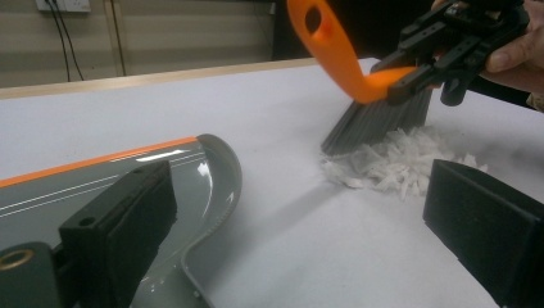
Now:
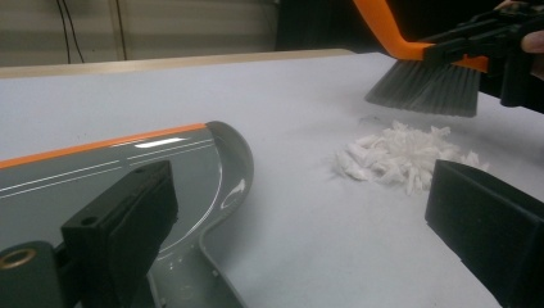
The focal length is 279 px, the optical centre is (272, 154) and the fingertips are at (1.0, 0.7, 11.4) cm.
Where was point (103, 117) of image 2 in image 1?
[94, 134]
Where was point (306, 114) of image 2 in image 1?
[298, 123]
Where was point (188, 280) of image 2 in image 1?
[169, 303]
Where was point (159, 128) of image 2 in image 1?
[150, 144]
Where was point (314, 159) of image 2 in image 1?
[307, 168]
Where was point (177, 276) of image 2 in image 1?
[158, 299]
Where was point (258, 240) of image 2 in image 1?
[247, 256]
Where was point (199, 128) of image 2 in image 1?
[190, 142]
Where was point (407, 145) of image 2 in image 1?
[404, 151]
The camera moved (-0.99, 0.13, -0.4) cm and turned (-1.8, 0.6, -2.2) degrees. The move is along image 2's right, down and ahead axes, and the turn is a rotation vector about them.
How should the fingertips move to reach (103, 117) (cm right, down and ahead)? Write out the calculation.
Match in image 1: (94, 134)
Lens distortion: small
Without the rotation = (94, 134) rotated by (1.8, -0.6, 2.2) degrees = (90, 118)
Shift in x = 90 - 103 = -13 px
Pixels from centre = 90 - 272 = -182 px
Depth = (focal length * move right - pixels from centre * move ahead) / shift = (279 * (-0.99) - (-182) * (-0.4)) / (-13) = (-276.21 - 72.8) / (-13) = -349.01 / (-13) = 26.8 cm
Right of the camera ~ -16.4 cm
Down from the camera ~ -3.6 cm
Offset = (right, down, depth) - fingertips = (-16.4, -3.6, 26.8) - (1.0, 0.7, 11.4) = (-17.4, -4.3, 15.4) cm
Between the fingers? no
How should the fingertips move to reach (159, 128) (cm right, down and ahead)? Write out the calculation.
Match in image 1: (150, 144)
Lens distortion: small
Without the rotation = (150, 144) rotated by (1.8, -0.6, 2.2) degrees = (147, 130)
Shift in x = 147 - 159 = -12 px
Pixels from centre = 147 - 272 = -125 px
Depth = (focal length * move right - pixels from centre * move ahead) / shift = (279 * (-0.99) - (-125) * (-0.4)) / (-12) = (-276.21 - 50) / (-12) = -326.21 / (-12) = 27.2 cm
Right of the camera = (x - centre x) * depth / focal length = (159 - 272) * 27.2 / 279 = -11.0 cm
Down from the camera = (y - centre y) * depth / focal length = (128 - 154) * 27.2 / 279 = -2.5 cm
Offset = (right, down, depth) - fingertips = (-11.0, -2.5, 27.2) - (1.0, 0.7, 11.4) = (-12.0, -3.2, 15.8) cm
Between the fingers? no
